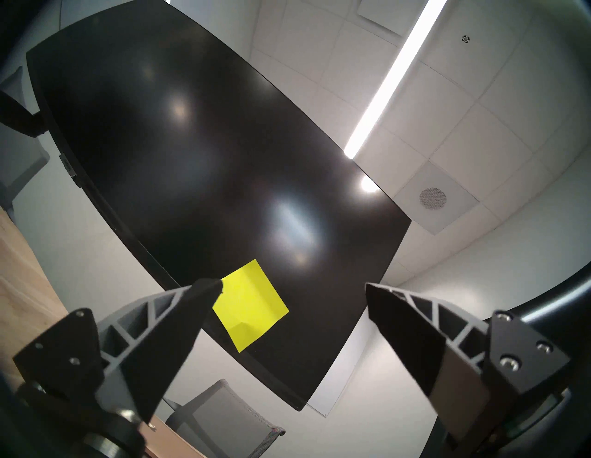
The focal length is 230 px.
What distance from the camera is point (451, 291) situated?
1.812 metres

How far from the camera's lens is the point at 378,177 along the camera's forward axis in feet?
7.433

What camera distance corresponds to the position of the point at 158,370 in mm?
61

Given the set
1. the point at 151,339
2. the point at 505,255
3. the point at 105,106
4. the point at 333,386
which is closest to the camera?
the point at 151,339

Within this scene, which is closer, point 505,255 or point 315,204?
point 315,204

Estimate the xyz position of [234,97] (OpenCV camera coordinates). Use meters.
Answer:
(-0.098, -0.211, 0.360)

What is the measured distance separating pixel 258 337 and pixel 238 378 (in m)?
2.267

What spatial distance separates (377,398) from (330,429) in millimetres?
596

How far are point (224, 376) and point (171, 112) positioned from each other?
92.88 inches

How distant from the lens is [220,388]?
1060 millimetres

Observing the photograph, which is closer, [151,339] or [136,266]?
[151,339]

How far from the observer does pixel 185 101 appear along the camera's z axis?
0.321 metres

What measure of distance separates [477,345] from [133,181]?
0.330 meters

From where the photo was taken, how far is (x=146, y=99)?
29.8 centimetres

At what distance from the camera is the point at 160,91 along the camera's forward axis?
1.019ft

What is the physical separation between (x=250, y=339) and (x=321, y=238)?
6.36 inches

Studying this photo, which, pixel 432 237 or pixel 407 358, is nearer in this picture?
pixel 407 358

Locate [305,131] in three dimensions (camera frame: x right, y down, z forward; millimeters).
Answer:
(23, -162, 391)

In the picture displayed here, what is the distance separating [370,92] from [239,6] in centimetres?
144.8

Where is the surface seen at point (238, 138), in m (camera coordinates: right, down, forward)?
(-0.081, -0.128, 0.332)

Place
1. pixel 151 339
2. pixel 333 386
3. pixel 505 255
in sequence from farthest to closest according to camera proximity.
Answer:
pixel 333 386 → pixel 505 255 → pixel 151 339

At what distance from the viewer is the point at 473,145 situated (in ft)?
5.199

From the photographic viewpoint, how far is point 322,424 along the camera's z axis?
6.250ft
